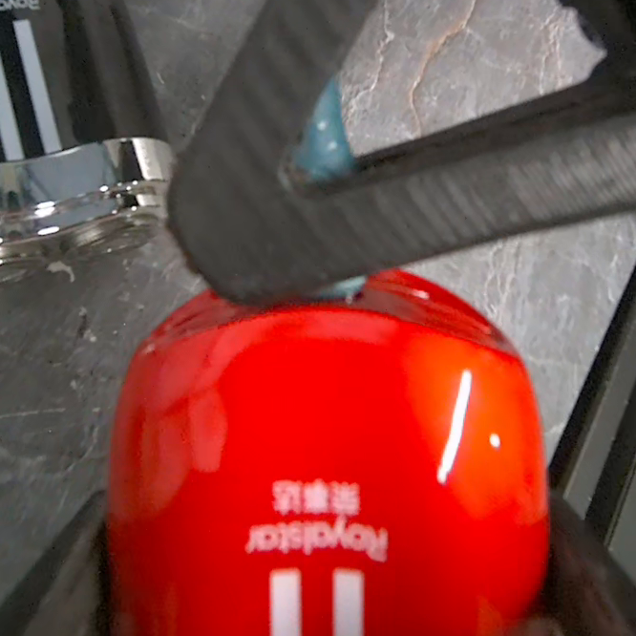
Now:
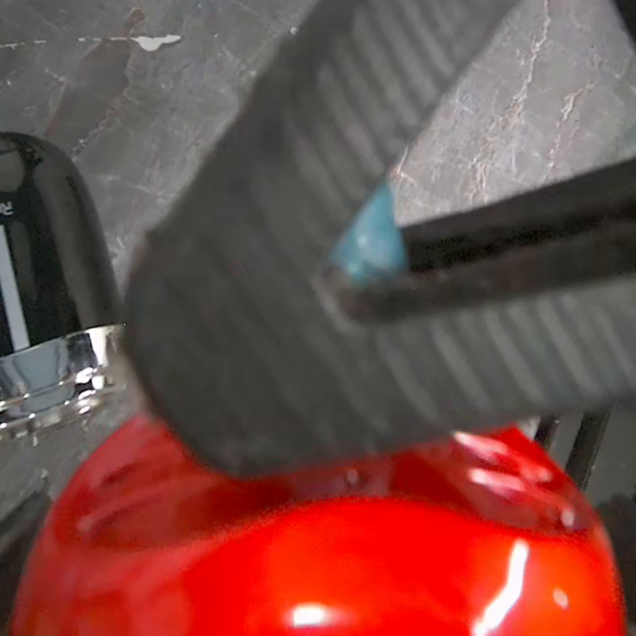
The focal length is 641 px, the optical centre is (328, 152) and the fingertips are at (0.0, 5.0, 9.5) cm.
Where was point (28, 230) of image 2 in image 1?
[58, 29]
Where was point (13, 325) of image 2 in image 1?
[43, 126]
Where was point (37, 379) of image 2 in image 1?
[71, 188]
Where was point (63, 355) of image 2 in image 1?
[100, 167]
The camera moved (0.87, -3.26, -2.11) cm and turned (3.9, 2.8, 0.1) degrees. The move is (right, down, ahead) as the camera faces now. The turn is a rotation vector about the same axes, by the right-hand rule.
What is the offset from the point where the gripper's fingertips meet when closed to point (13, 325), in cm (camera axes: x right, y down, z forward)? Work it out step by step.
In image 1: (43, 126)
Lens distortion: small, but non-square pixels can throw off triangulation
Depth ≈ 14.3 cm
Right of the camera ≈ -7.0 cm
Down from the camera ≈ 3.6 cm
Offset = (right, down, depth) - fingertips = (-7.0, 3.6, 14.3) - (0.0, 5.0, 9.5) = (-7.0, -1.4, 4.8) cm
Would the fingertips close on that exact spot? no
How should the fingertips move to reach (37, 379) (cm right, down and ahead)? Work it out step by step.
In image 1: (71, 188)
Lens distortion: small
Corrected for the turn = (71, 188) rotated by (-3.9, -2.8, -0.1) degrees = (32, 234)
Parallax in y = 234 - 379 = -145 px
Pixels from centre = 234 - 152 = 82 px
Depth = (focal length · move down - pixels from centre · move ahead) / parallax = (641 · (-3.26) - 82 · (-2.11)) / (-145) = (-2089.66 - (-173.02)) / (-145) = -1916.64 / (-145) = 13.2 cm
Right of the camera ≈ -6.0 cm
Down from the camera ≈ 4.4 cm
Offset = (right, down, depth) - fingertips = (-6.0, 4.4, 13.2) - (0.0, 5.0, 9.5) = (-6.0, -0.6, 3.7) cm
Would the fingertips close on that exact spot? no
